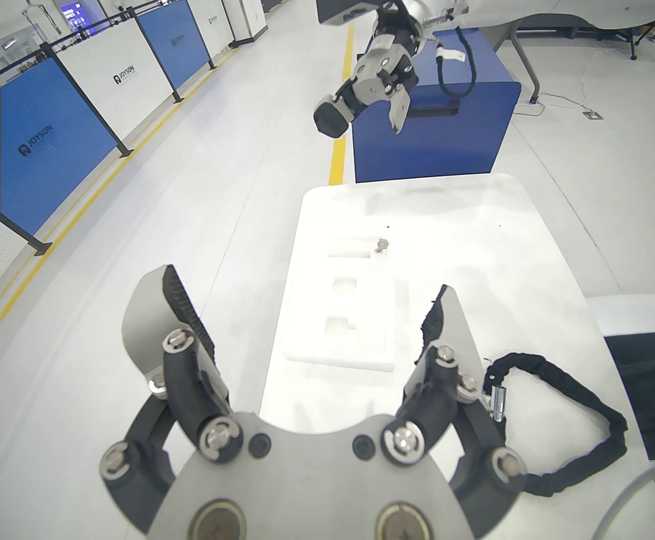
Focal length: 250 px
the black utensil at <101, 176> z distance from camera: not found
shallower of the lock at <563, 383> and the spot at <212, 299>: the lock at <563, 383>
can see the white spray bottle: no
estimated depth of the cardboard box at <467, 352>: not in frame
